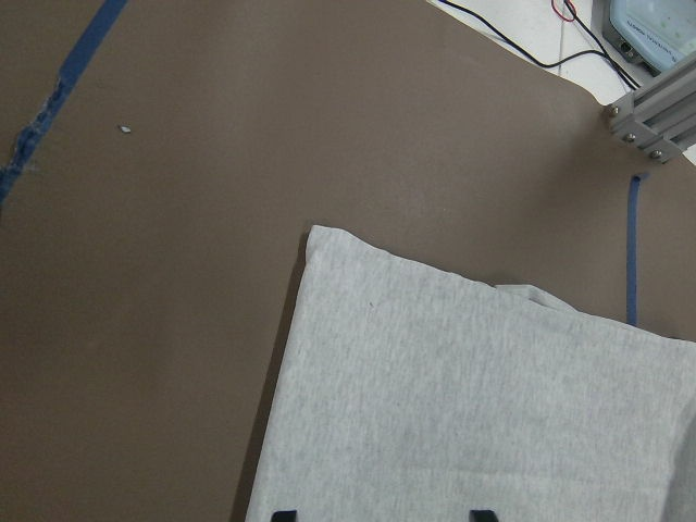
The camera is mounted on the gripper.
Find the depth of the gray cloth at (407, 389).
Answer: 280 mm
